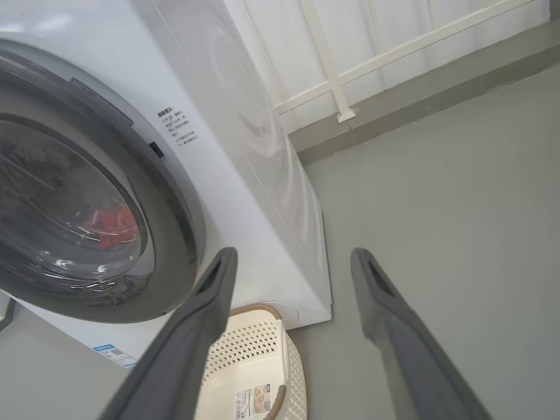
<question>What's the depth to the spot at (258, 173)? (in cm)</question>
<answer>45.6 centimetres</answer>
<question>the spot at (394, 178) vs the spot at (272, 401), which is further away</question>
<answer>the spot at (394, 178)</answer>
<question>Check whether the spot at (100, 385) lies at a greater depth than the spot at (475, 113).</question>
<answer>nope</answer>
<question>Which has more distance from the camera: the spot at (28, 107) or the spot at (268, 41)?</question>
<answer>the spot at (268, 41)</answer>
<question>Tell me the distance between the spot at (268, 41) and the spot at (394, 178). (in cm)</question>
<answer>69.5 centimetres</answer>
